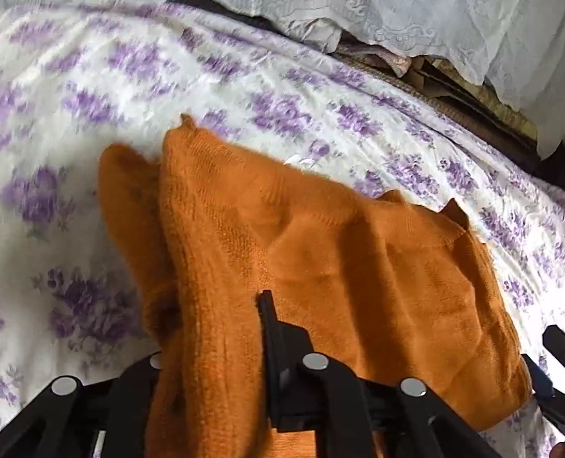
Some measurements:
The depth of point (54, 257) is 132 millimeters.
Point (276, 212) and point (446, 77) sit about 556 millimeters from each other.
The camera depth at point (446, 77) is 522 millimeters.
In the real scene, point (147, 228) and point (54, 257) are separated by 59 millimeters, point to point.
